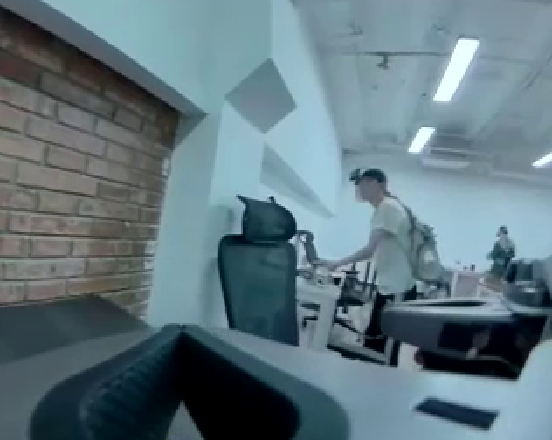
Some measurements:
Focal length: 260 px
range the surface at [133, 376] to the surface at [65, 231] - 66.9cm
sensor-to-surface at [222, 119] distance - 86.4cm
true distance the surface at [224, 32] to the surface at [207, 302] - 101.6cm
distance camera to the surface at [133, 376] - 6.9cm
camera-nearest of the surface at [381, 27] and the surface at [62, 56] - the surface at [62, 56]
the surface at [224, 32] range from camera - 84.7cm
range to the surface at [207, 302] - 90.6cm
viewer distance to the surface at [65, 231] - 52.8cm
